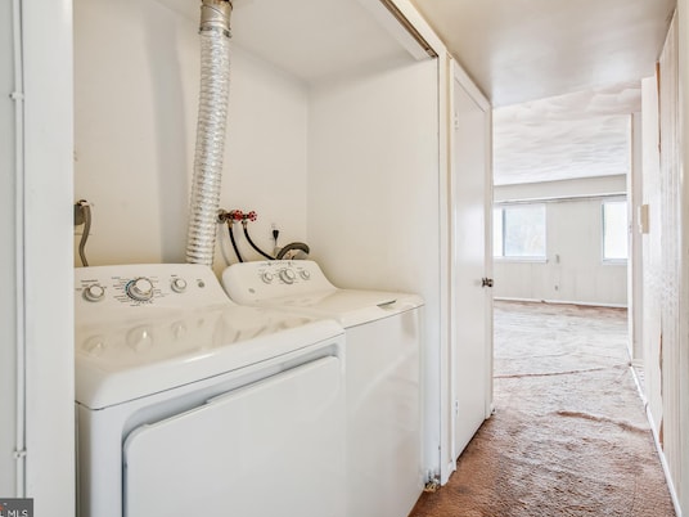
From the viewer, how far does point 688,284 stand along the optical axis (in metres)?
1.27

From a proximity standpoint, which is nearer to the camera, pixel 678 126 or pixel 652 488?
pixel 678 126

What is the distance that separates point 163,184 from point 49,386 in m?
1.15

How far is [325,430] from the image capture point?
0.99 meters

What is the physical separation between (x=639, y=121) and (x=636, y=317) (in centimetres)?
176

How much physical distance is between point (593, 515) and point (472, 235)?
1371 mm

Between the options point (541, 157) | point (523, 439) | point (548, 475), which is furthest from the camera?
point (541, 157)

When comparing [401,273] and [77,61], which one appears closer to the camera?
[77,61]

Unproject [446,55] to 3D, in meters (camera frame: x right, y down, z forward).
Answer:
(0.49, -0.97, 1.79)

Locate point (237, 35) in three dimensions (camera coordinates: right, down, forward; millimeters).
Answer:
(-483, -1011, 1719)

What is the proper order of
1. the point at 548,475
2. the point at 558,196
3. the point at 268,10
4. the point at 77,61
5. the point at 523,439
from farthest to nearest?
the point at 558,196 → the point at 523,439 → the point at 548,475 → the point at 268,10 → the point at 77,61

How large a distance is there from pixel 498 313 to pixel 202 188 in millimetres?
5889

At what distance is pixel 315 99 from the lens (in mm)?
2139

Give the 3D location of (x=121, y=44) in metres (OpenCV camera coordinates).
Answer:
(-0.81, -0.78, 1.39)

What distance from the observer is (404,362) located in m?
1.50

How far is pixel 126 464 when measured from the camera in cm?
62

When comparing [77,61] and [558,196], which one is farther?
[558,196]

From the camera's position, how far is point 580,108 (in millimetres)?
3219

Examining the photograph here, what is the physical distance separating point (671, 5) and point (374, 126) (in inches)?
49.9

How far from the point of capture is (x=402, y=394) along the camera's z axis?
149 cm

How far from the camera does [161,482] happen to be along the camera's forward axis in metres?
0.65

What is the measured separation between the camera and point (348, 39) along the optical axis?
5.65 ft

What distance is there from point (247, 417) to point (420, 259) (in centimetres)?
121
